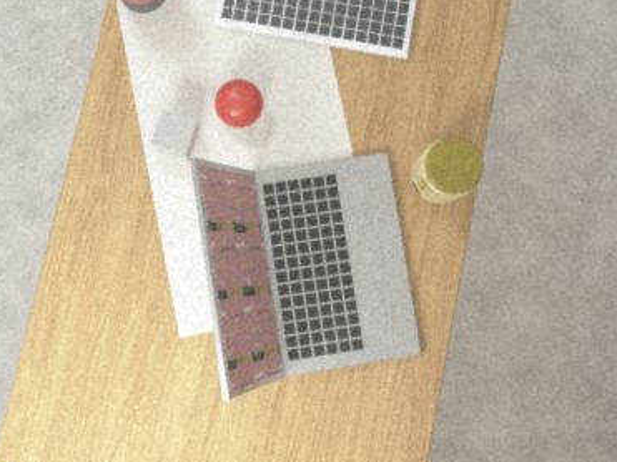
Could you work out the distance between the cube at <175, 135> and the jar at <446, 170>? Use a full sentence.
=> A straight line from the cube at <175, 135> to the jar at <446, 170> would be 0.390 m long.
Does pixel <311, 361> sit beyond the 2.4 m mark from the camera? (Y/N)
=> N
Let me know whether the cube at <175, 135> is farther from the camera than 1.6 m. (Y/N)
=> N
